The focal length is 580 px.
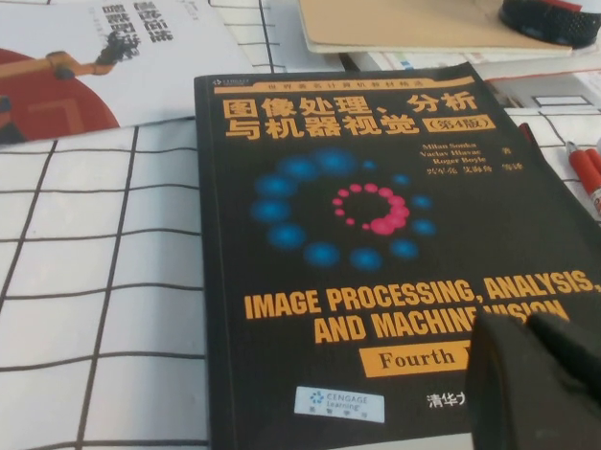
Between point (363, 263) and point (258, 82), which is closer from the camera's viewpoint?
point (363, 263)

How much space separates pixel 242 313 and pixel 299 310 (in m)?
0.023

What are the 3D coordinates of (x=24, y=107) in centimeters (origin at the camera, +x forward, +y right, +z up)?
(38.4, -18.1, 7.7)

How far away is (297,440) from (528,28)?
403 millimetres

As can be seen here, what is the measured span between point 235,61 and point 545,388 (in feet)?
1.345

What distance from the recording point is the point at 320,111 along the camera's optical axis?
1.138 feet

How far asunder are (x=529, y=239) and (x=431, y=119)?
0.108 metres

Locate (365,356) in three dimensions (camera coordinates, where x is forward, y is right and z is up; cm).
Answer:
(21.6, 2.4, -4.9)

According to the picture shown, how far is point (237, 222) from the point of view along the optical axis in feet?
0.885

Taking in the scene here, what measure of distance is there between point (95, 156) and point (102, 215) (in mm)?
58

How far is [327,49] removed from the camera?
438 millimetres

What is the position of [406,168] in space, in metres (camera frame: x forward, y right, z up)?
(0.309, 0.056, 0.030)

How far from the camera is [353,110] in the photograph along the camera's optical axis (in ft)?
1.149

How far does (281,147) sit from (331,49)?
0.508 feet

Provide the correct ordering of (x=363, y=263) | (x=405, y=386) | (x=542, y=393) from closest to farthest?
(x=542, y=393) < (x=405, y=386) < (x=363, y=263)

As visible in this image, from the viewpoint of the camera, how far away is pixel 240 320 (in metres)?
0.226

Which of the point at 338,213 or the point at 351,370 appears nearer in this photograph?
the point at 351,370

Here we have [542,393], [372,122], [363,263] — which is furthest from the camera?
[372,122]

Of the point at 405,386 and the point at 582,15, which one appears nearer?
the point at 405,386

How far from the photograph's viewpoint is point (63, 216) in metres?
0.309

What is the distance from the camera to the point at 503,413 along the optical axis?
7.9 centimetres

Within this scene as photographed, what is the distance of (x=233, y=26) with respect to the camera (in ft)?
1.654

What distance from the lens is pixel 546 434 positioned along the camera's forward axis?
69mm
